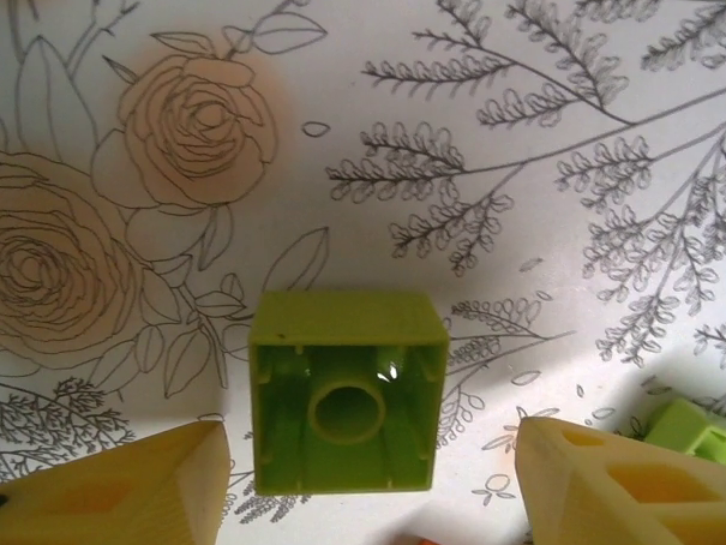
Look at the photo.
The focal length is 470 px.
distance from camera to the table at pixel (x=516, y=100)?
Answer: 8.4 cm
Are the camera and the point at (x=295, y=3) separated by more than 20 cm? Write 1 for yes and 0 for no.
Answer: 0
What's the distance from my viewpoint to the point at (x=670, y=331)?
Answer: 10.5 cm
